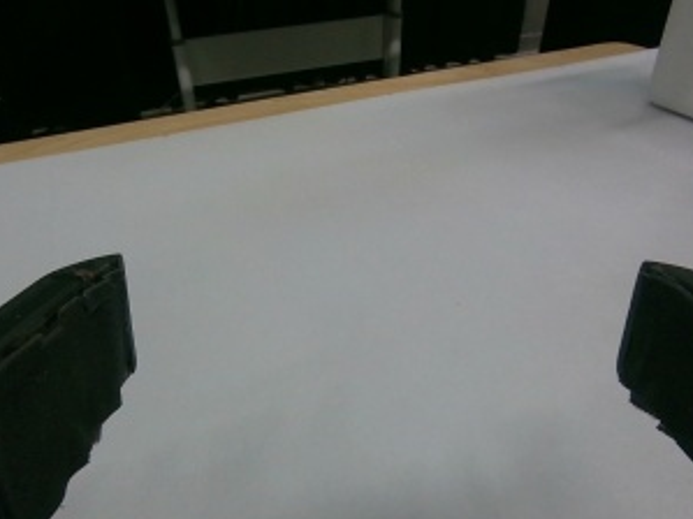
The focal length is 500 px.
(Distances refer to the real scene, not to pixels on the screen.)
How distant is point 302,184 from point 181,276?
110 mm

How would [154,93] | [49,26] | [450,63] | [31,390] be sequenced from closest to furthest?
1. [31,390]
2. [49,26]
3. [154,93]
4. [450,63]

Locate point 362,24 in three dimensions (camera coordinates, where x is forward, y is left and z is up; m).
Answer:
(1.774, -0.056, 0.829)

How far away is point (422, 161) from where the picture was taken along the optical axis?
351 millimetres

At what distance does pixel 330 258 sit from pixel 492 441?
122mm

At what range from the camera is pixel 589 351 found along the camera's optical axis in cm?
21.1

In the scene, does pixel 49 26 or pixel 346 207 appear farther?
pixel 49 26

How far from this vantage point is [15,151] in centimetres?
41.8

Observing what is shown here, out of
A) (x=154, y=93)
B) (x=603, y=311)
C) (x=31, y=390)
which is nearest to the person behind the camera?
(x=31, y=390)

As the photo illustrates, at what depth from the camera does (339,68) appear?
6.370 ft

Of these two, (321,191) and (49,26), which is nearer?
(321,191)

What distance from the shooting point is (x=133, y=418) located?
7.25 inches

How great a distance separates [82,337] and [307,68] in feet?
6.090

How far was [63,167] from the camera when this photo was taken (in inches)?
13.70

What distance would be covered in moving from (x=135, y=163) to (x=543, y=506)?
323mm

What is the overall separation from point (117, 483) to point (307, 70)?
5.932 ft

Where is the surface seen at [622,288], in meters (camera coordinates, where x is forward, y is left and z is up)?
(0.243, -0.131, -0.014)

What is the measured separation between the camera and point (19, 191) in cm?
32.2

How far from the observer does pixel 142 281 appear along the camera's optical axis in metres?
0.248

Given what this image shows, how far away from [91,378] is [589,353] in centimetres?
19.5

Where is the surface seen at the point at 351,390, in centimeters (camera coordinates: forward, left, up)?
(19.5, -0.2, -5.1)

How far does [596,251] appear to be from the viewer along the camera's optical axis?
0.874 ft

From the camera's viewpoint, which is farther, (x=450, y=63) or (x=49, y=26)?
(x=450, y=63)
